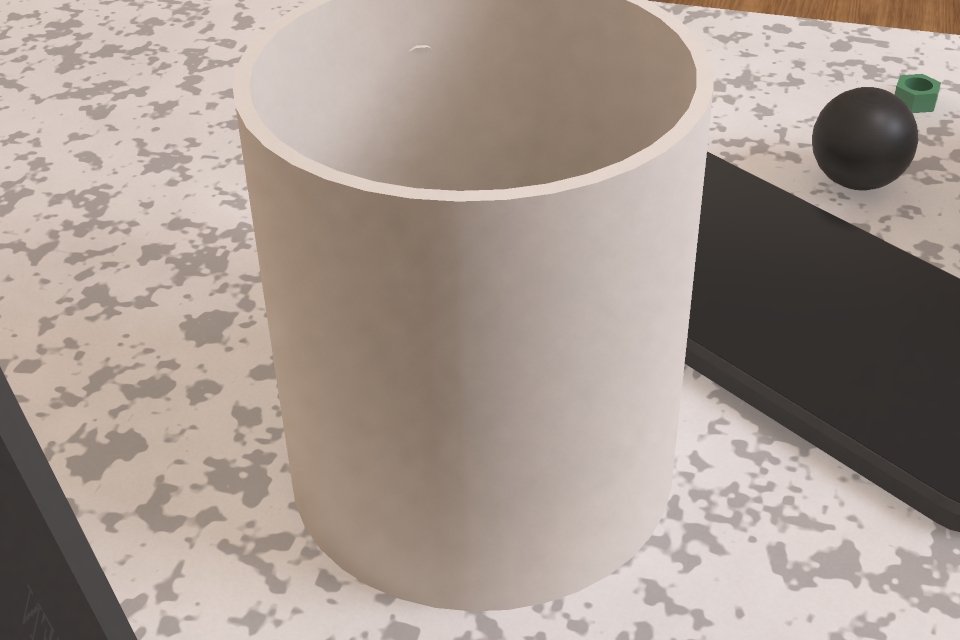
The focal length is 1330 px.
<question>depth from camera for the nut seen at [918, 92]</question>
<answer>16.5 inches</answer>
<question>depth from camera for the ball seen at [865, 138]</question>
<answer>14.5 inches</answer>
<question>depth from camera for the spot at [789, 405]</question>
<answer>12.1 inches</answer>
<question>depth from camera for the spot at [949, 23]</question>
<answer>82.1 inches</answer>
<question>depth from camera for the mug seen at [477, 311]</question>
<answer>8.8 inches</answer>
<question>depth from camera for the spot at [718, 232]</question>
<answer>14.2 inches</answer>
